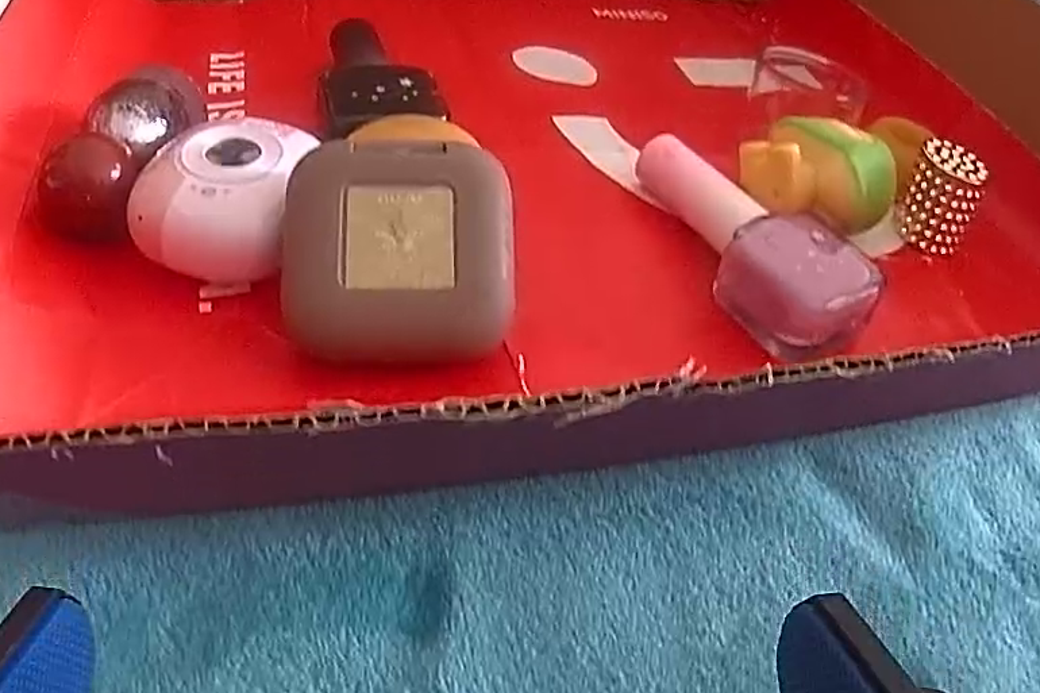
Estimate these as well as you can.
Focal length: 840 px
Prompt: How distant is the taupe square case seen at (399, 250) from the white round gadget seen at (223, 196) (centimeters)? Answer in JSON.
Response: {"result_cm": 4.4}

Prompt: How wide is the taupe square case, for grasping purposes (centimeters)? Answer in JSON.
Response: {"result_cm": 4.8}

Prompt: Which is nearer to us in this shot, the taupe square case or the shallow cardboard tray? Answer in JSON.
Response: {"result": "shallow cardboard tray"}

Prompt: How much distance separates the camera from the gold studded cylinder (centimeters)? Answer in JSON.
Response: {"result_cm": 21.7}

Prompt: In this image, which is closer: the black bottle seen at (372, 81) or the white round gadget? Answer in JSON.
Response: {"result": "white round gadget"}

Prompt: What distance separates the pink nail polish bottle seen at (790, 270) from the gold studded cylinder seen at (946, 196) (centimeters)? Answer in JSON.
Response: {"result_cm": 8.4}

